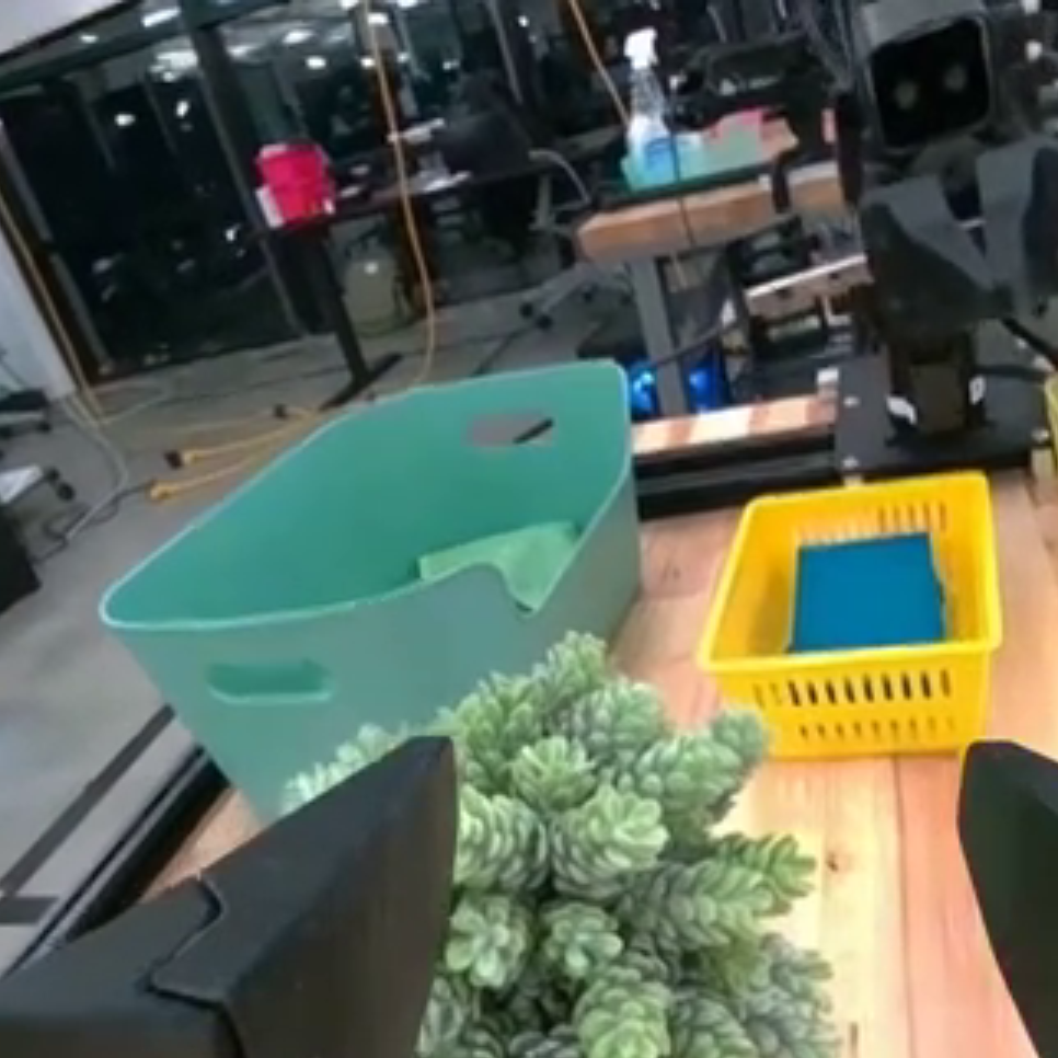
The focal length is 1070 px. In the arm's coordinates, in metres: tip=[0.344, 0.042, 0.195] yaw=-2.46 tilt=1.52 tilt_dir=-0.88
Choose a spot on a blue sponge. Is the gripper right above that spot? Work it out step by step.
Blue sponge: at (869, 593)
Where the gripper would land: below the image
Offset right in the image ≈ 0.066 m
Offset up in the image ≈ 0.348 m
Image right, in the arm's axes = (cos(yaw), sin(yaw)) = (cos(-2.46), sin(-2.46)) = (-0.777, -0.630)
Image up, in the arm's axes = (-sin(yaw), cos(yaw)) = (0.630, -0.777)
Move = offset right × image right + offset up × image up = 0.066 × (-0.777, -0.630) + 0.348 × (0.630, -0.777) = (0.168, -0.312) m
Target = tip + move = (0.344, 0.042) + (0.168, -0.312) = (0.512, -0.270) m
Distance to move = √(0.168² + (-0.312)²) = 0.354 m
Lined up (within 0.02 m)? 0.354 ≥ 0.02, so no
